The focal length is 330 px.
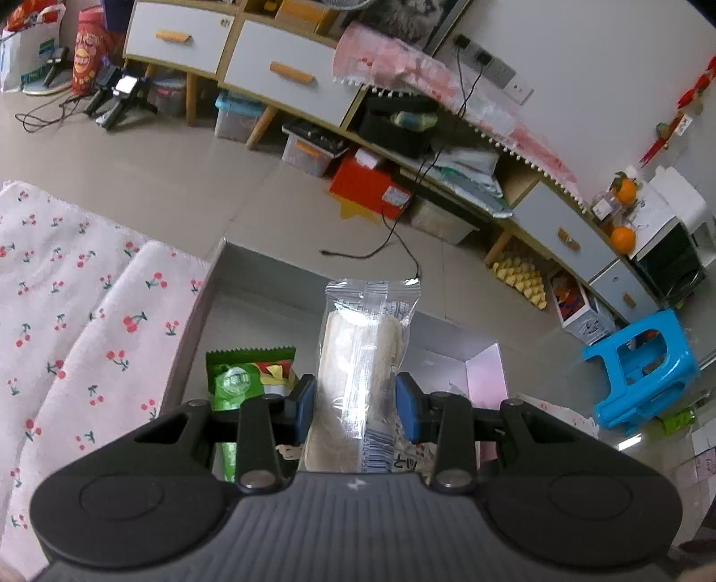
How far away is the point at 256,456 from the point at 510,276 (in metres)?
1.18

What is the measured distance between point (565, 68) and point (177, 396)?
1.26 meters

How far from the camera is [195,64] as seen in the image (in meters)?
0.66

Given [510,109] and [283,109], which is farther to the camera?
[510,109]

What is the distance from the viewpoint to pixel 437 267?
0.96 metres

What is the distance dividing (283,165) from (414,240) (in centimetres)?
45.4

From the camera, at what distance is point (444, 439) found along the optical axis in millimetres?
76

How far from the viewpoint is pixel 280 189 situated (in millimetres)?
850

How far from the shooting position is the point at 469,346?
0.29 m

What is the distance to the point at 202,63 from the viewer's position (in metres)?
0.66

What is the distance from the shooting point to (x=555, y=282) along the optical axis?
1291mm

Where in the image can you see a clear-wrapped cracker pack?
[364, 357]

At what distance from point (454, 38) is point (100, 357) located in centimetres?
110.4

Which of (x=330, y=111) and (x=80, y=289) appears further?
(x=330, y=111)

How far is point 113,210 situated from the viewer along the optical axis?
57.9 cm

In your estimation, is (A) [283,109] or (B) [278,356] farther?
(A) [283,109]

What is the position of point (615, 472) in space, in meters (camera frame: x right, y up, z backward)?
(0.057, -0.037, -0.049)

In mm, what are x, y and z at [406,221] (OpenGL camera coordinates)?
(157, 257, -1008)
